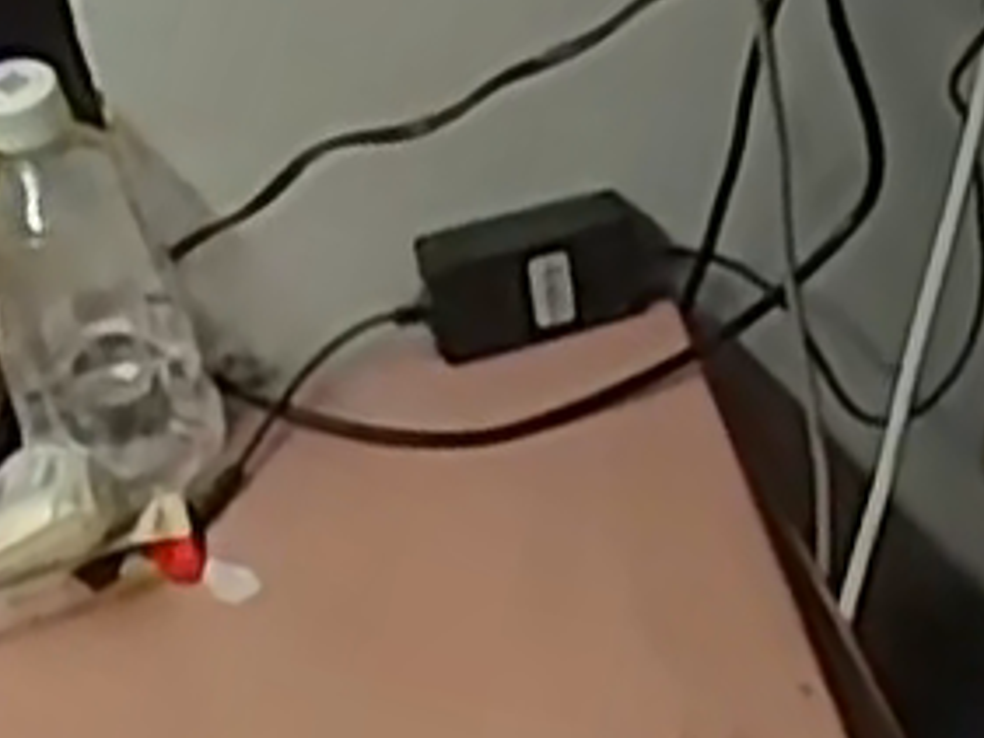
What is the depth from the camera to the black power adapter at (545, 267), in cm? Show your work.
Edges: (423, 310), (671, 241)
Actual size across the view ≈ 10.2 cm
Size in pixels = sqrt((671 - 423)^2 + (310 - 241)^2) = 257 px
Focal length ≈ 2300 px
Depth = focal length * actual size / size in pixels = 2300 * 10.2 / 257 = 91.3 cm
